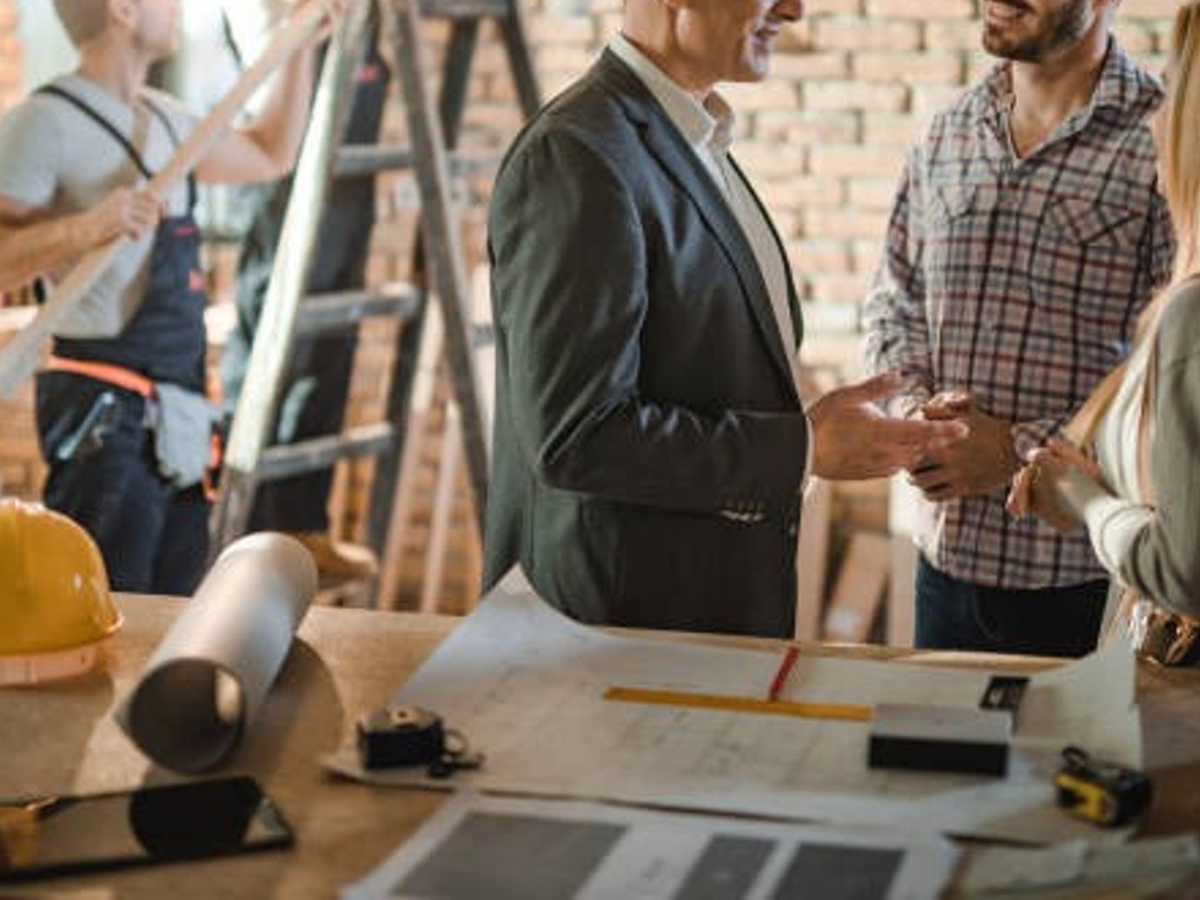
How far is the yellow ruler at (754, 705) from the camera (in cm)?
159.2
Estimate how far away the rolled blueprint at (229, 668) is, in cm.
151.3
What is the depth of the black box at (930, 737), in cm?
143.9
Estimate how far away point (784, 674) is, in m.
1.692
